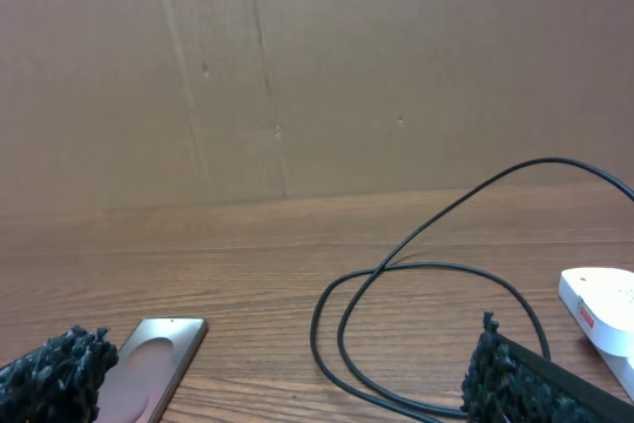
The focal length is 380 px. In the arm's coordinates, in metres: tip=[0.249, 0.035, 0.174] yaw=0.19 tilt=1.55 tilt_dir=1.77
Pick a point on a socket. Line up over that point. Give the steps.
Socket: pixel (622, 310)
Going straight down, the gripper lands: below the picture
Offset right in the picture ~ 0.208 m
Offset up in the picture ~ 0.135 m
Picture right, in the arm's axes = (cos(yaw), sin(yaw)) = (cos(0.19), sin(0.19)) = (0.982, 0.189)
Picture up, in the arm's axes = (-sin(yaw), cos(yaw)) = (-0.189, 0.982)
Move = offset right * picture right + offset up * picture up = 0.208 * (0.982, 0.189) + 0.135 * (-0.189, 0.982) = (0.179, 0.172) m
New position = tip + move = (0.249, 0.035) + (0.179, 0.172) = (0.428, 0.207) m
Distance to move = sqrt(0.179**2 + 0.172**2) = 0.248 m
Already lined up (within 0.02 m)? 0.248 >= 0.02, so no
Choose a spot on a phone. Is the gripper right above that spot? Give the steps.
Phone: pixel (159, 357)
Going straight down, the gripper lands: below the picture
Offset right in the picture ~ -0.153 m
Offset up in the picture ~ 0.187 m
Picture right, in the arm's axes = (cos(yaw), sin(yaw)) = (cos(0.19), sin(0.19)) = (0.982, 0.189)
Picture up, in the arm's axes = (-sin(yaw), cos(yaw)) = (-0.189, 0.982)
Move = offset right * picture right + offset up * picture up = -0.153 * (0.982, 0.189) + 0.187 * (-0.189, 0.982) = (-0.186, 0.155) m
New position = tip + move = (0.249, 0.035) + (-0.186, 0.155) = (0.063, 0.190) m
Distance to move = sqrt((-0.186)**2 + 0.155**2) = 0.242 m
Lined up (within 0.02 m)? 0.242 >= 0.02, so no
